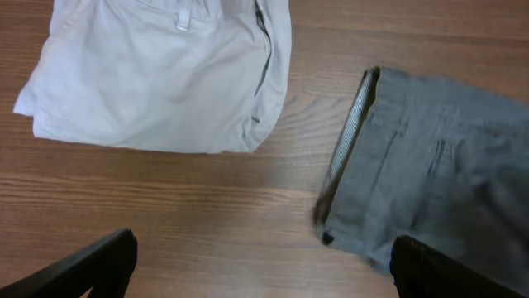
Input: To aim at the shorts at x=159, y=78, where should the TCP go, across and up or down?
Output: 11.8 cm to the left and 1.3 cm up in the tool frame.
Input: How far must the end effector move forward until its tips are level with the shorts at x=159, y=78?
Output: Still 22.9 cm.
